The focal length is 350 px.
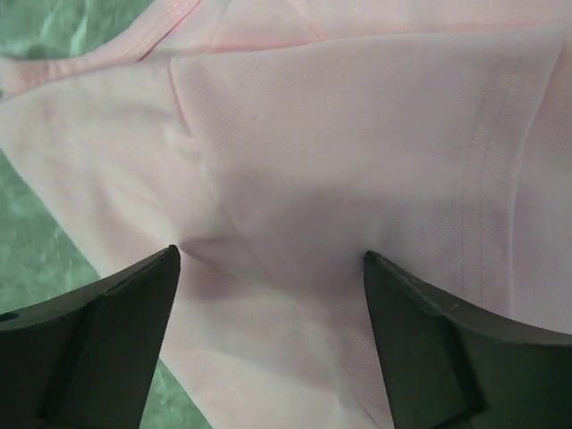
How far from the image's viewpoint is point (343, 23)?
0.128m

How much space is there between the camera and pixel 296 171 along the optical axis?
0.457 ft

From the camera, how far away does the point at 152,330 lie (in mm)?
121

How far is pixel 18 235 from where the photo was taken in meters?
0.185

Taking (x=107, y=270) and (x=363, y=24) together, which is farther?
(x=107, y=270)

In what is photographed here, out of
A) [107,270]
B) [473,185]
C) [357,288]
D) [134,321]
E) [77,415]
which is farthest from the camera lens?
[107,270]

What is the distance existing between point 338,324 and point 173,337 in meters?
0.084

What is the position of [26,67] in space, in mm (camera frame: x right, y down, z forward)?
(-119, -69, 159)

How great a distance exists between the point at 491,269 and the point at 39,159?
0.689ft

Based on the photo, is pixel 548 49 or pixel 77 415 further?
pixel 548 49

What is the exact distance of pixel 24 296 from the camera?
19.6cm

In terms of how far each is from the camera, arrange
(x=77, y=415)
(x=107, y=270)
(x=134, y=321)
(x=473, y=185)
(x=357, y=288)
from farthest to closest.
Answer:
(x=107, y=270)
(x=357, y=288)
(x=473, y=185)
(x=134, y=321)
(x=77, y=415)

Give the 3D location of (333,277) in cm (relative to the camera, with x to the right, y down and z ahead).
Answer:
(2.1, 2.6, 15.0)

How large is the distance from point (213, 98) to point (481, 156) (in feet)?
0.343

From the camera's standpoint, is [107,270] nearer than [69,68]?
No

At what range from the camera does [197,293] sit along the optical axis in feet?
0.549

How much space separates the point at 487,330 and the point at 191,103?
0.419 feet

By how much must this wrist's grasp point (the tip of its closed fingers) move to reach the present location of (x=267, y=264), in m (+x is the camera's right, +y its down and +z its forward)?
(-0.002, 0.003, 0.004)

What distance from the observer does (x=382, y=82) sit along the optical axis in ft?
0.413

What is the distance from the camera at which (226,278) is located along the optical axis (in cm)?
16.3

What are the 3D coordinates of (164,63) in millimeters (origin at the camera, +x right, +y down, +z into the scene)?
(-50, -64, 144)

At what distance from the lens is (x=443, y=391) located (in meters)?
0.076

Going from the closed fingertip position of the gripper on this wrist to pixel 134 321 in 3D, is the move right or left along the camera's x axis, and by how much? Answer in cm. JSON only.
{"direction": "left", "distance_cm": 4.0}

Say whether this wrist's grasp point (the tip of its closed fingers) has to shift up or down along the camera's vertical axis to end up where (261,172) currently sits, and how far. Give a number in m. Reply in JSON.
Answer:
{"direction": "up", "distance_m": 0.036}

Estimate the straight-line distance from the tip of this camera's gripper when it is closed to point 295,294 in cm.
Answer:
2.1

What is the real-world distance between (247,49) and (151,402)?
0.194 m

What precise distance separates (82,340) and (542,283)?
6.40 inches
